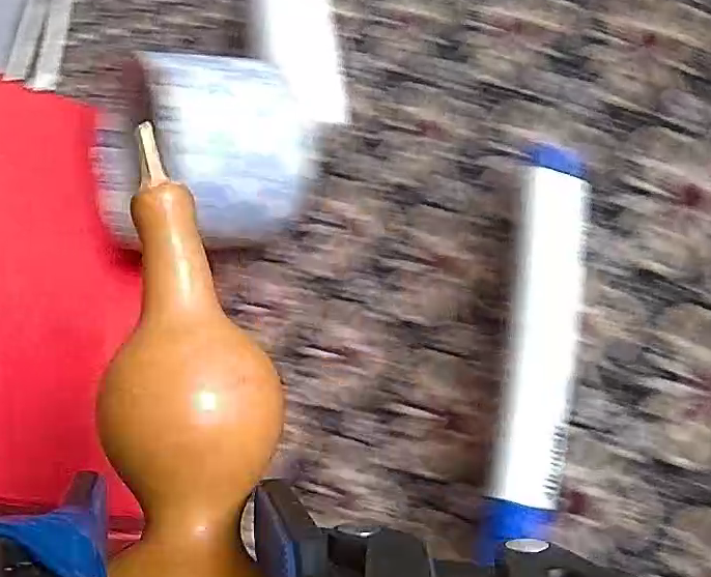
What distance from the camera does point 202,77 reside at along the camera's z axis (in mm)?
274

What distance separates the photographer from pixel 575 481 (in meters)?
0.20

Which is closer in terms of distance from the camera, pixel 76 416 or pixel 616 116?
pixel 616 116

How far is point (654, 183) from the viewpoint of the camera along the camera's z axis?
20.1 cm

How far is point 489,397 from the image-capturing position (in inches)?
8.94

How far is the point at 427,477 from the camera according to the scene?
0.24 m

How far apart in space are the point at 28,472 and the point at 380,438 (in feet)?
0.41

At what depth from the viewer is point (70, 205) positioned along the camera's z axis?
309mm

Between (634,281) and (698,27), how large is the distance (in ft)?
0.24

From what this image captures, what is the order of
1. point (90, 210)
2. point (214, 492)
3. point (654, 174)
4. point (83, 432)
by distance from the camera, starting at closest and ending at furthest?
point (214, 492)
point (654, 174)
point (83, 432)
point (90, 210)

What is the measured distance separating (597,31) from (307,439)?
0.17 metres

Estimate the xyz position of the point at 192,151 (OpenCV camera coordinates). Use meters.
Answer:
(-0.057, -0.048, 0.266)

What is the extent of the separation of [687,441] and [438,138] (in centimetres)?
13.6

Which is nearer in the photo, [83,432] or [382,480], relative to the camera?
[382,480]

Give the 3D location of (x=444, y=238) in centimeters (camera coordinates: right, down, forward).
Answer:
(2.9, -1.6, 25.5)

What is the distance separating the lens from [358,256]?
11.16 inches

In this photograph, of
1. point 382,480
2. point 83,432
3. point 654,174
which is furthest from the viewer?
point 83,432

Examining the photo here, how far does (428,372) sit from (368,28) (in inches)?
5.74

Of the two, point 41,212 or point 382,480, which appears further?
point 41,212

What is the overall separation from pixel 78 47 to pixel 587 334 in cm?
49.5

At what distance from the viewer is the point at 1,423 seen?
250mm

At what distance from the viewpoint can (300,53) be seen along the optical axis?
307mm

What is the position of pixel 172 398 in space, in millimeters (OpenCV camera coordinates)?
(-29, 18, 121)
